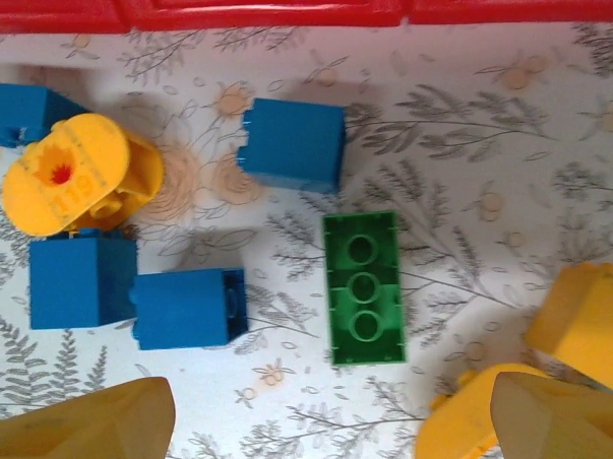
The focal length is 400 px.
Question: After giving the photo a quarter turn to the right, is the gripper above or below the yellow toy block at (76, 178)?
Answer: below

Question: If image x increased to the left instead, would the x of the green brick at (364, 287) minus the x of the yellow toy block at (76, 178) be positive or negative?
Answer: negative

